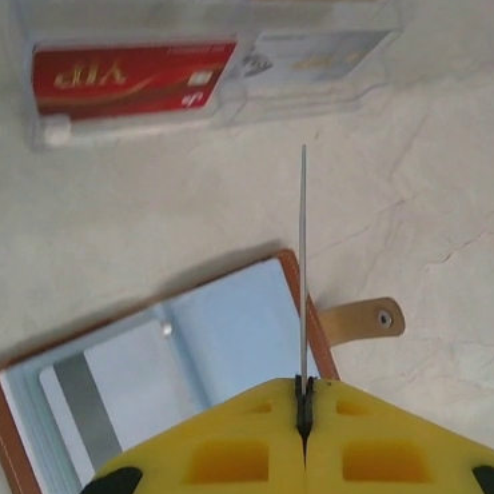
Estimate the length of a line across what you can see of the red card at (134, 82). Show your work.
True size ≈ 8.6 cm
Edge pixels: (32, 86), (220, 79)
Size in pixels = sqrt((220 - 32)^2 + (86 - 79)^2) = 188 px
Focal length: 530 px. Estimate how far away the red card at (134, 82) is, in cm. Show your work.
Depth = focal length * true size / size in pixels = 530 * 8.6 / 188 = 24.2 cm
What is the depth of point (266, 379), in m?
0.267
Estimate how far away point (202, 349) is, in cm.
25.3
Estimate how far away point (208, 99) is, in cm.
28.5
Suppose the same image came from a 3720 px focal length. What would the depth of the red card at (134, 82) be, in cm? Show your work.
Depth = focal length * true size / size in pixels = 3720 * 8.6 / 188 = 170.2 cm
